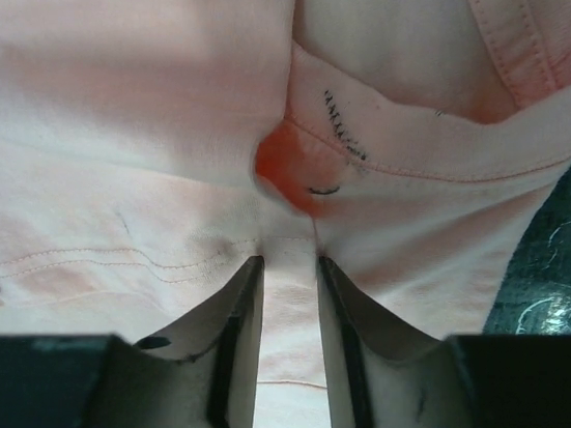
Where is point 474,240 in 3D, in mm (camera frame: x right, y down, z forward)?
(60, 9, 128)

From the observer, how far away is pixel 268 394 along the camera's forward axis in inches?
8.06

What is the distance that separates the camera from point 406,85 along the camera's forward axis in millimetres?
107

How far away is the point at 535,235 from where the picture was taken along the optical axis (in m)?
0.13

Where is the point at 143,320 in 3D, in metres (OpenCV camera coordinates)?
(-0.070, 0.052, 0.200)

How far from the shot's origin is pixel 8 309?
218mm

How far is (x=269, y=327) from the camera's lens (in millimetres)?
174

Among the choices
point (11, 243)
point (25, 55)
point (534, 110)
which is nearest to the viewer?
point (534, 110)

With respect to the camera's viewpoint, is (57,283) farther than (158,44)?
Yes

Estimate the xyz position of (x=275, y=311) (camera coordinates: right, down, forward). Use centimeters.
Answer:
(-0.4, 4.0, 16.8)

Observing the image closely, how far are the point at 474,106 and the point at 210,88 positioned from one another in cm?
7.3

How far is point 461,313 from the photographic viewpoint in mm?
150

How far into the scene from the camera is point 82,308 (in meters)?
0.20

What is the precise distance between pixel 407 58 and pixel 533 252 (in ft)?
0.25

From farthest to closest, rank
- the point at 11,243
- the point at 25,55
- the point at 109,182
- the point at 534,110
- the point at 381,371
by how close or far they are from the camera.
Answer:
the point at 11,243
the point at 109,182
the point at 25,55
the point at 534,110
the point at 381,371

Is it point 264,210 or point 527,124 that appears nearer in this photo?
point 527,124

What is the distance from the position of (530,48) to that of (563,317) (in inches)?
3.86

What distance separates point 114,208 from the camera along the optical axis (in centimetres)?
15.2

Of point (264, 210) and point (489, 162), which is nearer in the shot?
point (489, 162)

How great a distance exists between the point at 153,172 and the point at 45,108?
3.6 cm

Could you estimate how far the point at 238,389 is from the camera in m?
0.09
